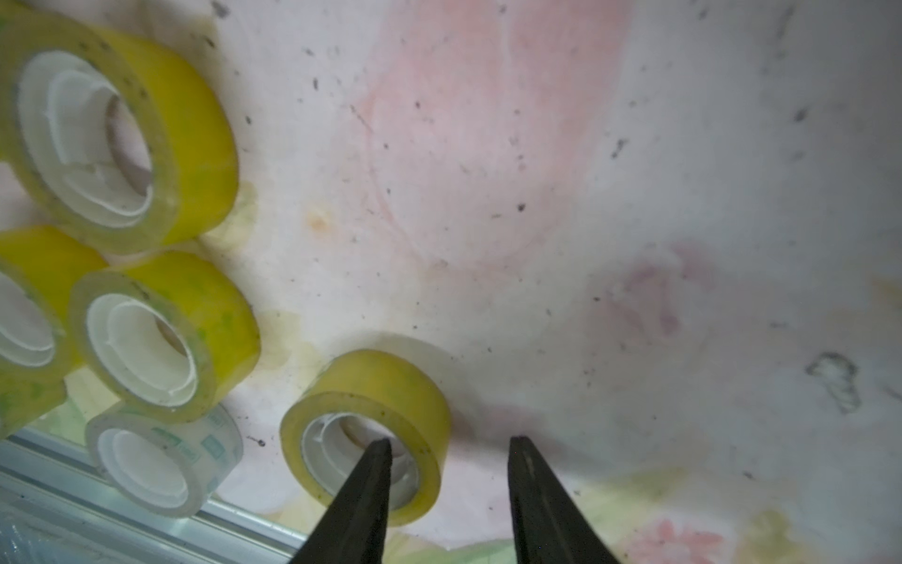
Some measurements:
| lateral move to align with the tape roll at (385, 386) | 0.7 inches to the left. |
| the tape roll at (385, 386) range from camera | 3.4 inches. |
